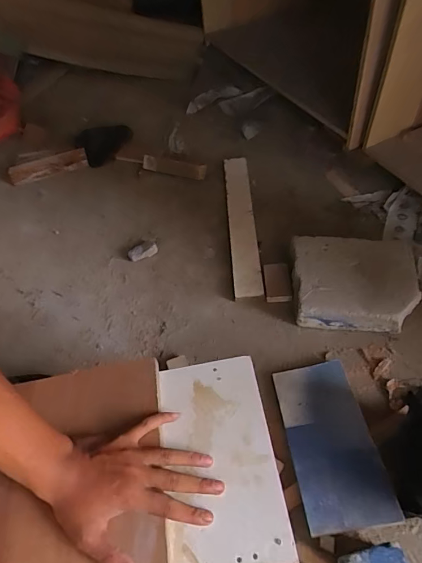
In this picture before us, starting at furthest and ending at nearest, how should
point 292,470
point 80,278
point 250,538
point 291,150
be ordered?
point 291,150 → point 80,278 → point 292,470 → point 250,538

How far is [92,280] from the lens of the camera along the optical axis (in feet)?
3.190

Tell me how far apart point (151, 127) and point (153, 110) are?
0.221ft

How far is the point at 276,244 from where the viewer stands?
0.973m

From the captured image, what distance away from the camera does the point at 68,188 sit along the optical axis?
1206 mm

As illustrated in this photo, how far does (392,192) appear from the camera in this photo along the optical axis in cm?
104.3

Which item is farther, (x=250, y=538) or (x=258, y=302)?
(x=258, y=302)

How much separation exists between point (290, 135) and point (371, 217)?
389 mm

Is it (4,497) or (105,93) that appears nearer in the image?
(4,497)

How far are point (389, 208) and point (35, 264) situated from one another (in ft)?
3.048

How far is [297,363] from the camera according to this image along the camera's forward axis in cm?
78.5

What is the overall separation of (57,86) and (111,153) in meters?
0.444

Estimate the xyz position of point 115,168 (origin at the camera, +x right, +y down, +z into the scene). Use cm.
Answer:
(-30.4, -35.8, 125.0)

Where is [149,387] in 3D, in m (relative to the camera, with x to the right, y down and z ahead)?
(-0.076, 0.130, 0.484)

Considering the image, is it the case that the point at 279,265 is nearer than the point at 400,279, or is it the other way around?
the point at 400,279

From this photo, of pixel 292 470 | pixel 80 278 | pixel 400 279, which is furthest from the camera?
pixel 80 278

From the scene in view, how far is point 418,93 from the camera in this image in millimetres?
1070

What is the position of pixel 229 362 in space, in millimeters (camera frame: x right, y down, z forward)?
(24, 106, 516)

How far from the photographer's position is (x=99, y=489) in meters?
0.382

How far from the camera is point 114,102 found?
1.436m

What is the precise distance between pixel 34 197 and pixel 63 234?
0.199m

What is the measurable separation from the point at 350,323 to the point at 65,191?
2.961 ft

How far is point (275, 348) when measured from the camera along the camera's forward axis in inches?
31.81
